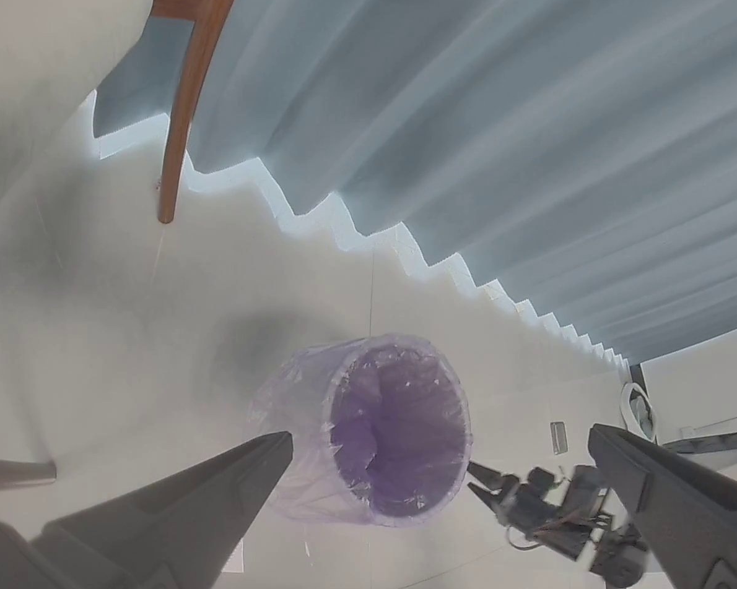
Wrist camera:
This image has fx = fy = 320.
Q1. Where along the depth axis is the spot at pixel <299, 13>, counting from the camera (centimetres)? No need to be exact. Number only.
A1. 33

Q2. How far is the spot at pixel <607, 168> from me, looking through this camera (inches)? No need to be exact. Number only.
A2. 18

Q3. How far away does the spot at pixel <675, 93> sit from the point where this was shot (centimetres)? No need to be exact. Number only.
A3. 32

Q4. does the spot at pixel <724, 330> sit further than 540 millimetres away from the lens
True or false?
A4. True.

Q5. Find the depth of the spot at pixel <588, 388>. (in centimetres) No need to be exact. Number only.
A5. 124

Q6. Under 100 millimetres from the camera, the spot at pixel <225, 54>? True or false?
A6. False.

